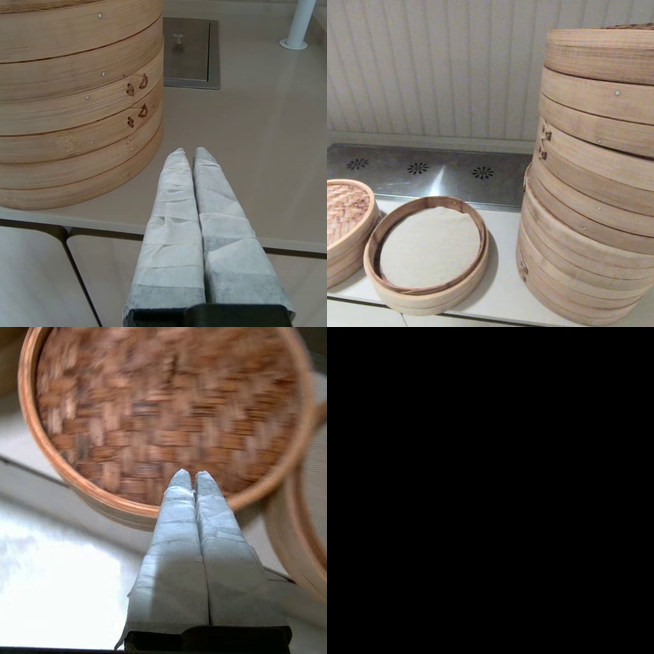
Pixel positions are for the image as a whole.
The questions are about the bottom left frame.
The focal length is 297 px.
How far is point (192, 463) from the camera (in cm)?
26.7
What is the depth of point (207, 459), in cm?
26.9
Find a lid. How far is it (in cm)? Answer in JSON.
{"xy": [166, 408], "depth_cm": 27.7}
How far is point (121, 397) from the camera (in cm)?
27.8
